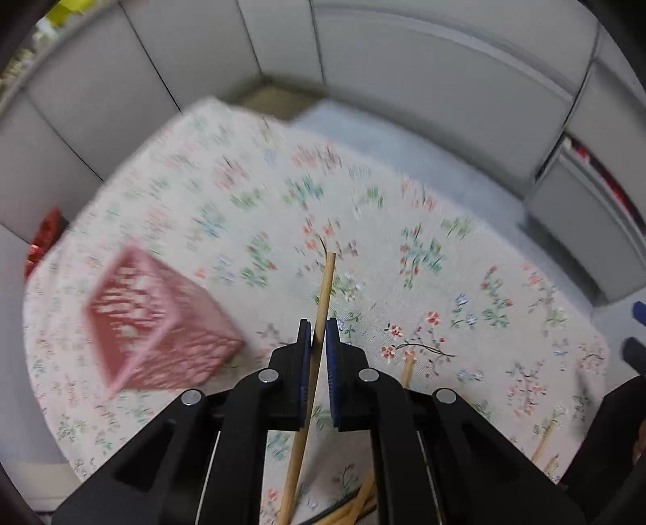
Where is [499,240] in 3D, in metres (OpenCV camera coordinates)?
(0.195, -0.029, 0.216)

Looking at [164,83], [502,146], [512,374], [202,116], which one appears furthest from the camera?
[164,83]

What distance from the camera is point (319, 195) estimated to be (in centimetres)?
26.8

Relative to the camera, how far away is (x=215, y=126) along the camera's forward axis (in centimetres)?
35.4

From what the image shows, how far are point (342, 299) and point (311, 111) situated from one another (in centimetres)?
86.4

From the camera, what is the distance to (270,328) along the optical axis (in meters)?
0.22

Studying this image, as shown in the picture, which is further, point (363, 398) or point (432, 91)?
point (432, 91)

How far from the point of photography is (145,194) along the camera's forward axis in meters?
0.32

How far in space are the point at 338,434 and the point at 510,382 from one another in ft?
0.55

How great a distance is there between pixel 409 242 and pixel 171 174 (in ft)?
1.16

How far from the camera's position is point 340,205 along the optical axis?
259 millimetres

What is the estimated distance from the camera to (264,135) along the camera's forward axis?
0.32m

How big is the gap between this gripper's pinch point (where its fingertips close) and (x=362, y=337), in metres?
0.09

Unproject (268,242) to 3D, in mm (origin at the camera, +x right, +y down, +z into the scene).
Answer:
(-52, -26, 255)

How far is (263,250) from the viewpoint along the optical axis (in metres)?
0.25

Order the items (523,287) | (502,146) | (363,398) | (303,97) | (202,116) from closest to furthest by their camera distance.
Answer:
(363,398)
(523,287)
(202,116)
(502,146)
(303,97)

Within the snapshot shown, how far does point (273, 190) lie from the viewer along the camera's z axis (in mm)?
280

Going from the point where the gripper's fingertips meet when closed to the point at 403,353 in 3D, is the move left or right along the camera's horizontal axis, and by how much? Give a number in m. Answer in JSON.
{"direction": "right", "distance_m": 0.073}

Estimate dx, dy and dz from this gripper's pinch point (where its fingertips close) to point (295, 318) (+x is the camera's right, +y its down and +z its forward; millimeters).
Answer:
(-21, 12, 91)

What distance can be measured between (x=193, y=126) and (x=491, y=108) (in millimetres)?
678

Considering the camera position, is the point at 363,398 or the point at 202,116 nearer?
the point at 363,398

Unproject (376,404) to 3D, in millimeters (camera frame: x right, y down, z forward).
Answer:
(17, 41, 66)

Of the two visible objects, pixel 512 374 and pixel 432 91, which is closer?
pixel 512 374

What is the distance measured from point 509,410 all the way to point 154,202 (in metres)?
0.51

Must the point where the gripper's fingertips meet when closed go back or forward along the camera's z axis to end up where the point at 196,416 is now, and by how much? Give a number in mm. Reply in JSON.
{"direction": "back", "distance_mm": 76}

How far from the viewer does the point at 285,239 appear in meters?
0.25

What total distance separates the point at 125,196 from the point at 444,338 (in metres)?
0.50
